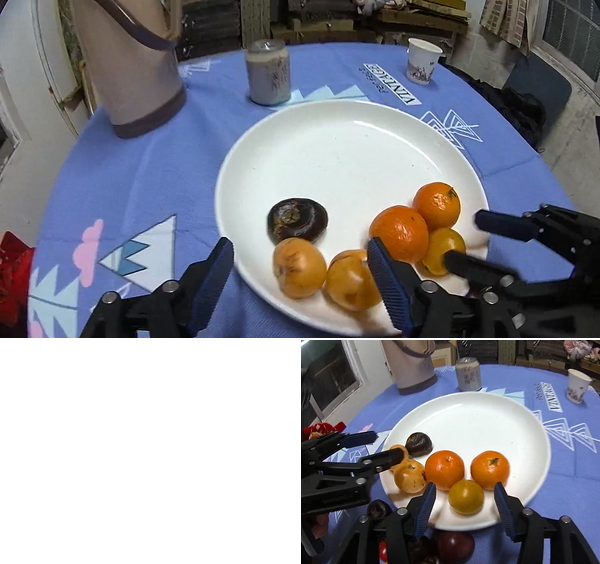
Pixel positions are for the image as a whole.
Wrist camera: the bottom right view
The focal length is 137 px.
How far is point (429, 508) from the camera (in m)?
0.093
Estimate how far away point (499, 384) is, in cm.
36.0
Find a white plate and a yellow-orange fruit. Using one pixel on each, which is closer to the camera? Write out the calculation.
White plate: pixel (478, 421), depth ≈ 25.1 cm
Yellow-orange fruit: pixel (466, 497), depth ≈ 12.7 cm
Depths: 12.7 < 25.1
Closer: yellow-orange fruit
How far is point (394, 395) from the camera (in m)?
0.446
